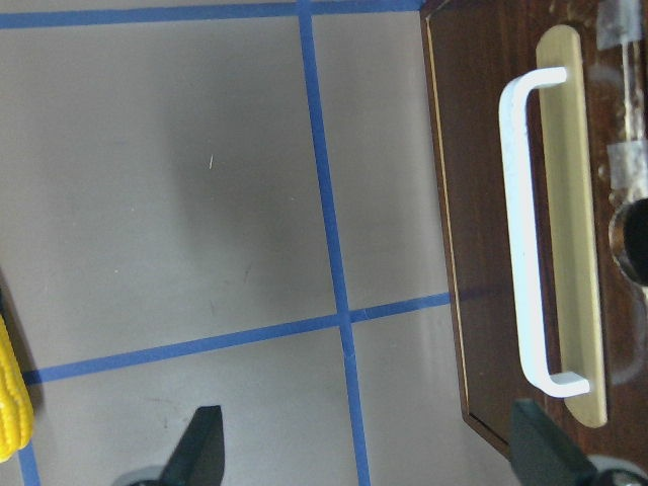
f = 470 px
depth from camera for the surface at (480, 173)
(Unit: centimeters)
Approximately 32.7cm.
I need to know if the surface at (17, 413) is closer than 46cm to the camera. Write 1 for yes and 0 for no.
1
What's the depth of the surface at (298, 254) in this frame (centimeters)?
Approximately 36.9cm.
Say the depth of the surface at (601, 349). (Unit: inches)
Approximately 9.3in.
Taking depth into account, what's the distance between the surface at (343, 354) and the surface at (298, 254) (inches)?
Approximately 3.6in.
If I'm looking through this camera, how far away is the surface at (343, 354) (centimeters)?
Approximately 38.5cm.
